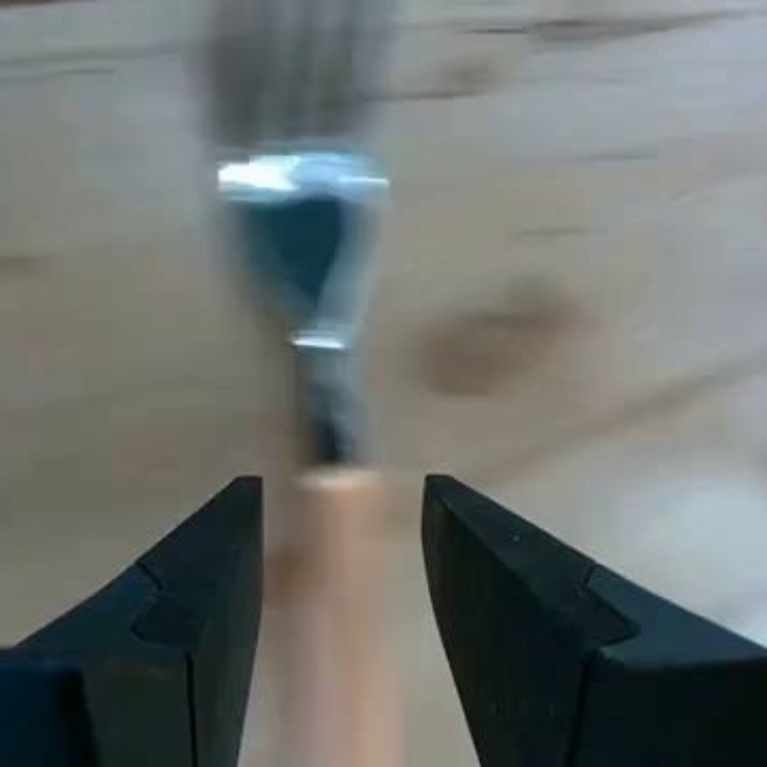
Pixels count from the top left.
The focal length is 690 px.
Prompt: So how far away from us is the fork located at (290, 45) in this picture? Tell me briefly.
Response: Somewhere near 105 mm.

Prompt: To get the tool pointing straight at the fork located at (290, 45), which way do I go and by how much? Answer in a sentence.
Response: Jog 10 mm left and 69 mm up.

